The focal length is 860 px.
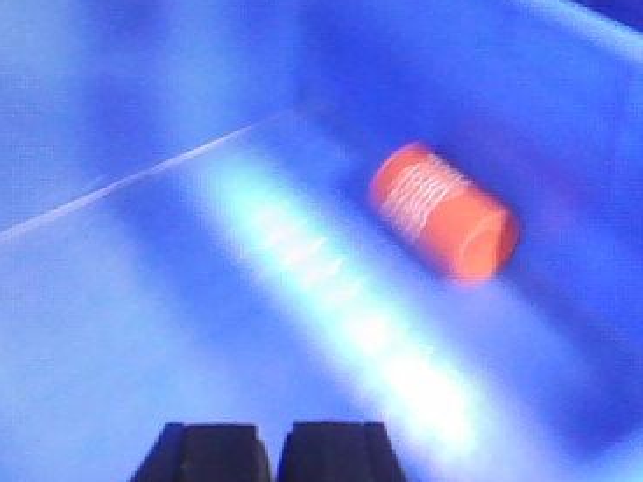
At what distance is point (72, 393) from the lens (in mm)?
444

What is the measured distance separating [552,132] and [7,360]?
30.6 cm

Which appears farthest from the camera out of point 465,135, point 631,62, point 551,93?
point 465,135

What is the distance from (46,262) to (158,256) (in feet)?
0.216

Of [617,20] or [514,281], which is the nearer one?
[514,281]

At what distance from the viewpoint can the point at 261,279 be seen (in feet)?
1.621

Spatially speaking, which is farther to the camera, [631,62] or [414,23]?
[414,23]

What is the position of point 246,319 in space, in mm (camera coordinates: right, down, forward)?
(-41, 43, 470)

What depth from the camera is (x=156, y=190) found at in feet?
1.734

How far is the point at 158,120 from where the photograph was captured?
1.743 ft

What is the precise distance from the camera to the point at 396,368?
43.1cm

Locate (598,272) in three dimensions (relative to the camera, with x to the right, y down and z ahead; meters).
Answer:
(0.132, 0.015, 0.428)

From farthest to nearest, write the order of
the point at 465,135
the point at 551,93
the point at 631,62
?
the point at 465,135 → the point at 551,93 → the point at 631,62

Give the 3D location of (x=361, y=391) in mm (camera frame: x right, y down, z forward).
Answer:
(19, 72, 420)

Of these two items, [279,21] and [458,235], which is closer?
[458,235]

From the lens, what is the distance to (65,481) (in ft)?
1.344

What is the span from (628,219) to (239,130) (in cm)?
25.5

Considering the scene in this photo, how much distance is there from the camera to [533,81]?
1.379 feet

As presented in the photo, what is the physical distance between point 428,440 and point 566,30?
0.194 m

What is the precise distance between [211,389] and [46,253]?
14.6cm

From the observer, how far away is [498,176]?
1.536 ft

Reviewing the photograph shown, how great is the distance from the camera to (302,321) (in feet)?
1.529

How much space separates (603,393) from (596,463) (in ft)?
0.105
